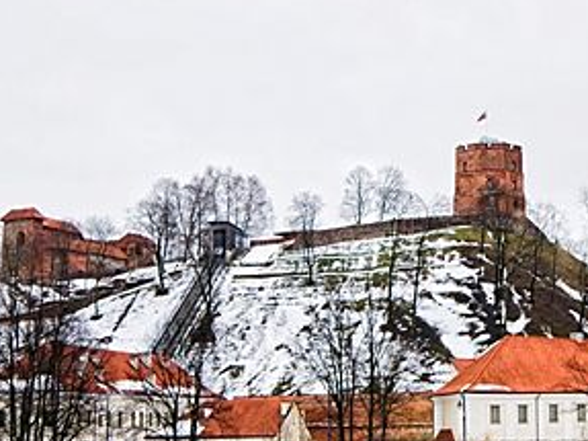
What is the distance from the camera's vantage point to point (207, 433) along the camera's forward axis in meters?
76.8

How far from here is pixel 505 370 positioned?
255 feet

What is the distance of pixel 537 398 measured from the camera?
250ft

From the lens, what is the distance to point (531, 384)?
76771mm

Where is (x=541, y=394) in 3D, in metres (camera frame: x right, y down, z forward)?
(15.40, 10.88, 76.18)

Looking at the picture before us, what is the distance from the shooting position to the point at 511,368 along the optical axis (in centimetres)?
7783

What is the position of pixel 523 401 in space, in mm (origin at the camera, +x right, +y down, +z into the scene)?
(14209, 11224, 76071)

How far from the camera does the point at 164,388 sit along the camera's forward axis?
195 feet

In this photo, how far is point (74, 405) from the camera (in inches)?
2200

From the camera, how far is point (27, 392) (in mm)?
50867

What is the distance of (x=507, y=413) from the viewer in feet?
249
